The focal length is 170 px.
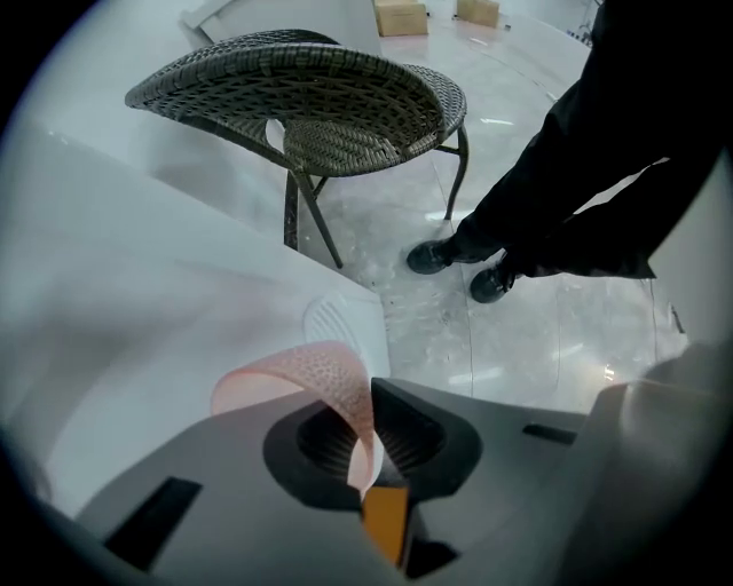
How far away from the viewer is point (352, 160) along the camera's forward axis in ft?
0.86

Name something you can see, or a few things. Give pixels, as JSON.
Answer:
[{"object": "water dispenser", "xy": [150, 299]}, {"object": "thin pink translucent cup", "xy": [301, 375]}, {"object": "ribbed drip grille", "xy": [339, 323]}]

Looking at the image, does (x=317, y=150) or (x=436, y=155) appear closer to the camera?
(x=317, y=150)

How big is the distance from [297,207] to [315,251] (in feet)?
0.76

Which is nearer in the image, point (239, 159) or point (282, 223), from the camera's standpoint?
point (239, 159)

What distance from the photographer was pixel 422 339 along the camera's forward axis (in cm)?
57.3

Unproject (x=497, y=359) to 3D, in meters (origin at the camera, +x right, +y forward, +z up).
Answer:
(0.475, 0.501, -0.236)

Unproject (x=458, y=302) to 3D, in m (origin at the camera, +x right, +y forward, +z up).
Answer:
(0.325, 0.549, -0.030)

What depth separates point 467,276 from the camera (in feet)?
1.79

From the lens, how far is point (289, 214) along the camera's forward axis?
24.72 inches

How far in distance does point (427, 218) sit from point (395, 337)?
17.94 inches

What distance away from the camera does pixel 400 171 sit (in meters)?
0.62

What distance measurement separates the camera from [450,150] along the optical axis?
0.937 feet

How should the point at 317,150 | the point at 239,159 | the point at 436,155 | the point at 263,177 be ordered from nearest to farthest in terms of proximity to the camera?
the point at 317,150
the point at 239,159
the point at 263,177
the point at 436,155

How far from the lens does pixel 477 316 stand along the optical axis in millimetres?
530

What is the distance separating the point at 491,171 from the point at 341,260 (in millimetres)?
745

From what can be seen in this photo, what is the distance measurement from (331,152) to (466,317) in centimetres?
60.8

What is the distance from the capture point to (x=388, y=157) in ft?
0.80
